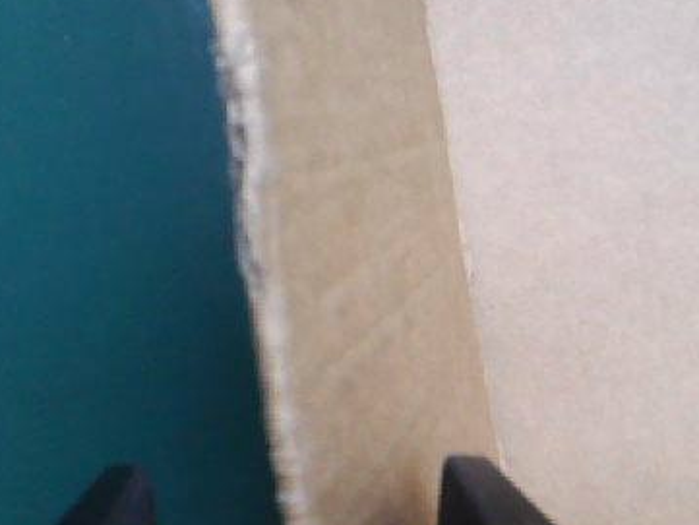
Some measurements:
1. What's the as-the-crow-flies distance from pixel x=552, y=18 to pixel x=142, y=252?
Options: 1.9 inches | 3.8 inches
3.8 inches
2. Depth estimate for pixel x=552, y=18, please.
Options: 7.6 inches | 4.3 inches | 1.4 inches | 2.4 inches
7.6 inches
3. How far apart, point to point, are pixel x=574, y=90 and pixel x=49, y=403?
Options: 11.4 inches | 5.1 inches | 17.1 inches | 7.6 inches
5.1 inches
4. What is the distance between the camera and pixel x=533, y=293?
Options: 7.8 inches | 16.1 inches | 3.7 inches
7.8 inches
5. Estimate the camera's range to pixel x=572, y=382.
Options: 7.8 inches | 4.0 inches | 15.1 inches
7.8 inches
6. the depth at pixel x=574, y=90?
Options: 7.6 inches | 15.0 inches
7.6 inches
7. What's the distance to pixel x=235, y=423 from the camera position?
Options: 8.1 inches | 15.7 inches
8.1 inches
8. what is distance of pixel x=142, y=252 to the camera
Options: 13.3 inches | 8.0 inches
8.0 inches
